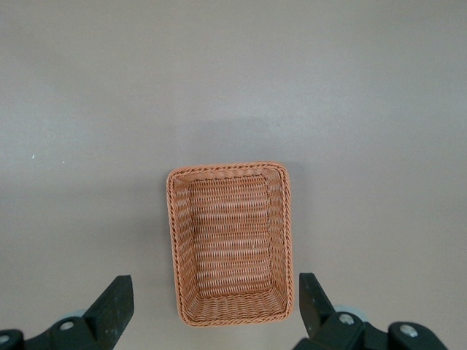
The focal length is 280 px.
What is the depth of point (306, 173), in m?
0.62
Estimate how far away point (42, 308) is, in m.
0.65
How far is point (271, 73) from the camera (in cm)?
59.9
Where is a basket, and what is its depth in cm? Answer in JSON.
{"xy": [229, 209], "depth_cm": 62.3}
